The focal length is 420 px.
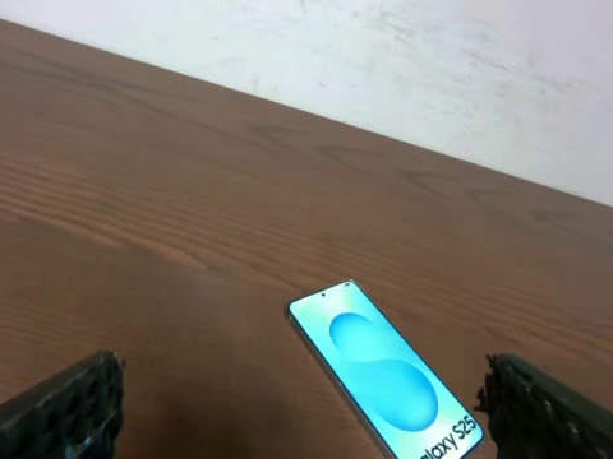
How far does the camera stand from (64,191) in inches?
13.12

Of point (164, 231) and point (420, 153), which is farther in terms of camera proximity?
point (420, 153)

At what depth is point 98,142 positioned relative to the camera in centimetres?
39.8

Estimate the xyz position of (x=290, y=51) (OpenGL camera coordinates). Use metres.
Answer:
(-0.022, 0.239, -0.555)

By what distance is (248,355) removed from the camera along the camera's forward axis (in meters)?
0.27

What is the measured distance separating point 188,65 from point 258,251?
0.35m

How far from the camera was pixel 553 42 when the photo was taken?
0.54m

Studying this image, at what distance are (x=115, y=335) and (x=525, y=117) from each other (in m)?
0.60

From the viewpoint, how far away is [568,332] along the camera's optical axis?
39.0cm

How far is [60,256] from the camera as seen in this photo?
28.4 centimetres

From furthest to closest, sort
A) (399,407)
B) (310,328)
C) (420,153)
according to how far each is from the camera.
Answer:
(420,153) > (310,328) > (399,407)

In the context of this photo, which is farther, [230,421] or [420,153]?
[420,153]

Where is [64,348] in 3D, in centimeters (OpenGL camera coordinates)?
(-14.1, -6.9, -23.8)

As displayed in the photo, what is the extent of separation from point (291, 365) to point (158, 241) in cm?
14.2

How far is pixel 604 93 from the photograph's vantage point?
22.53 inches

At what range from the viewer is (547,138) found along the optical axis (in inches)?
24.17

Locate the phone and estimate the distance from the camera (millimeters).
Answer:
(383, 380), 277 millimeters

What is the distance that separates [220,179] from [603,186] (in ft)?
2.01
